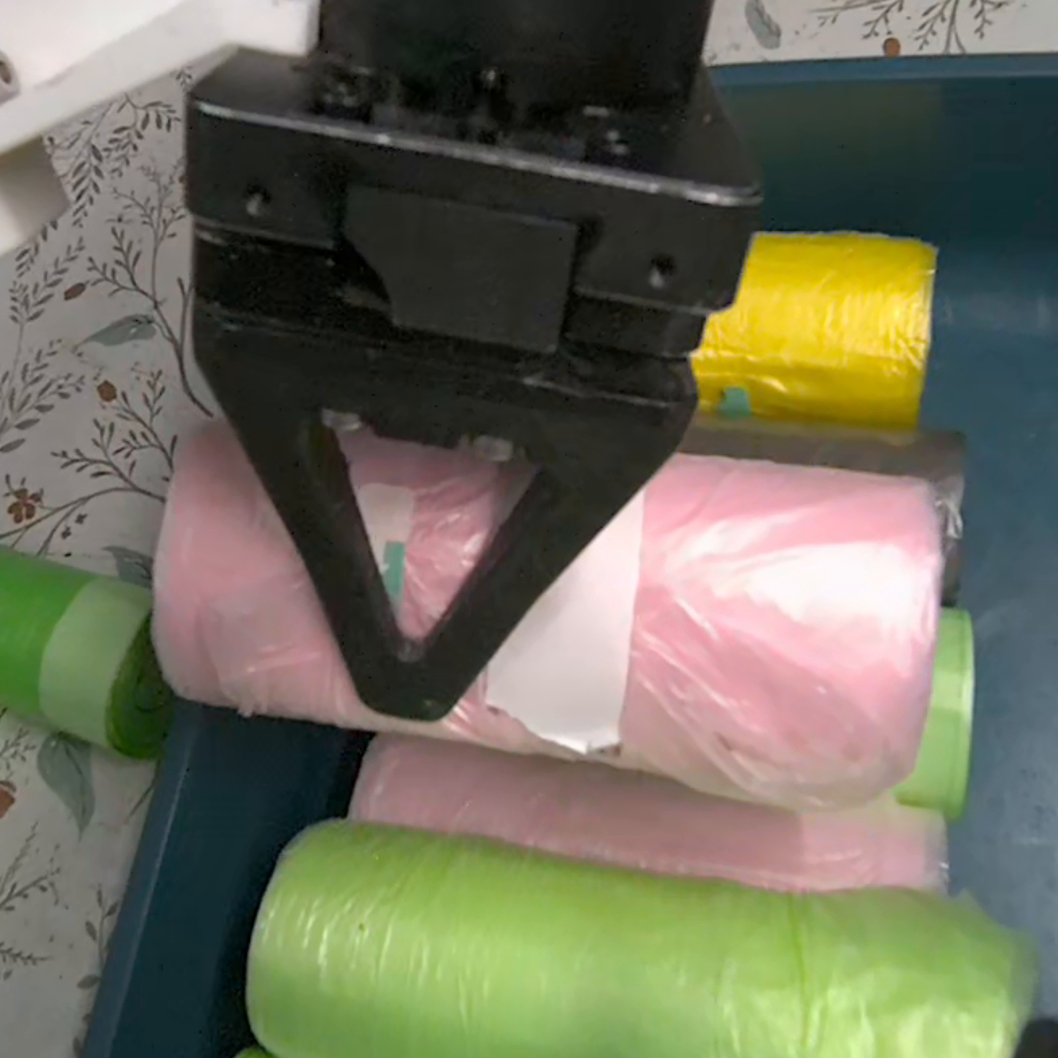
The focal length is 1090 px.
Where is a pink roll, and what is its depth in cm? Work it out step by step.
Pixel: (556, 806)
Endpoints: (356, 783), (945, 860)
Size in pixels = sqrt((945 - 356)^2 + (860 - 783)^2) = 594 px
Actual size ≈ 12.7 cm
Depth = focal length * actual size / size in pixels = 1090 * 12.7 / 594 = 23.3 cm
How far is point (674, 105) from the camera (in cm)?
13.9
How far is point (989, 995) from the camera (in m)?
0.171
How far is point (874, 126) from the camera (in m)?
0.281
